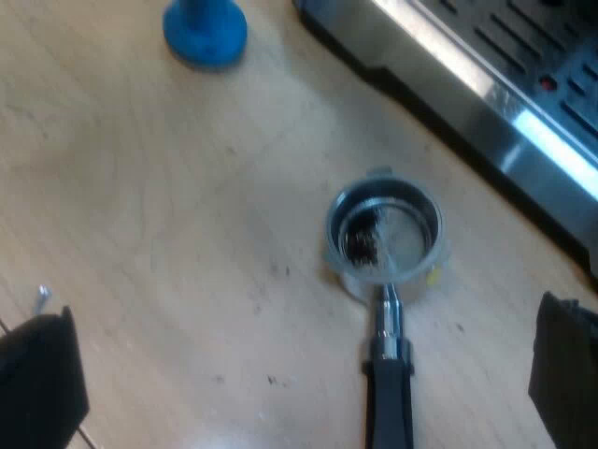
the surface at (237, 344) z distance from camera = 29.0 cm.
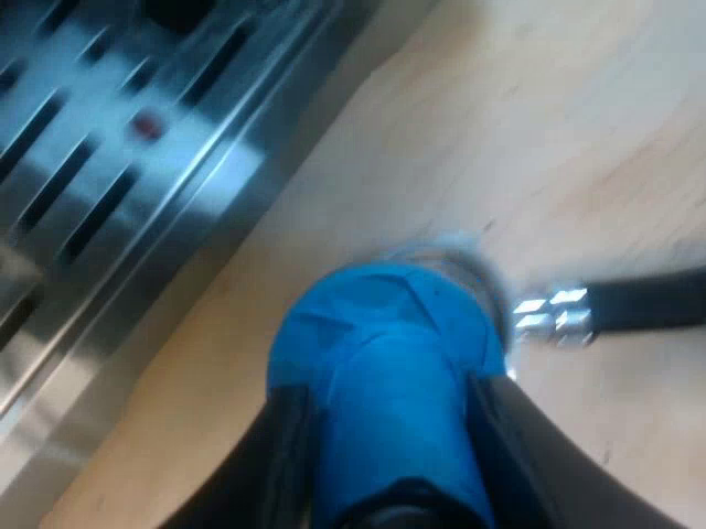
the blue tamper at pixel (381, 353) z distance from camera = 12.0 cm.
